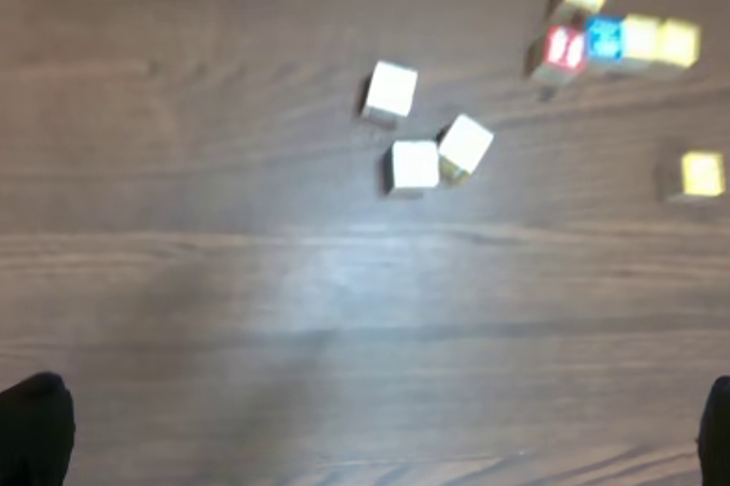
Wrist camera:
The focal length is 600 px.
Prompt: To come at the yellow block at <701, 163> from its side facing the gripper, should you approach it from its left or right, in the camera's view?
Response: left

Prompt: If the yellow block at <701, 163> were shoved to the right across the picture, would it head toward the middle or the edge?
Response: the edge

